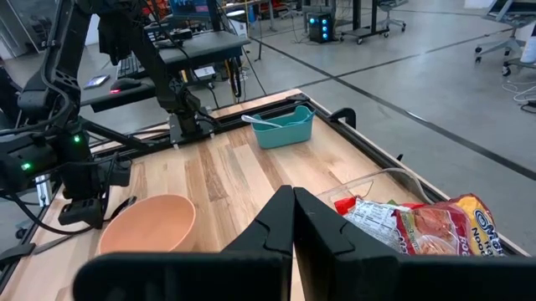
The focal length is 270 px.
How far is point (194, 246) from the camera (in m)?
0.446
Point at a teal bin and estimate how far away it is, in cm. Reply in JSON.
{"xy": [274, 137], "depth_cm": 67.9}
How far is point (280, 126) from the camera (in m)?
0.666
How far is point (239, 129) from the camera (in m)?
0.819
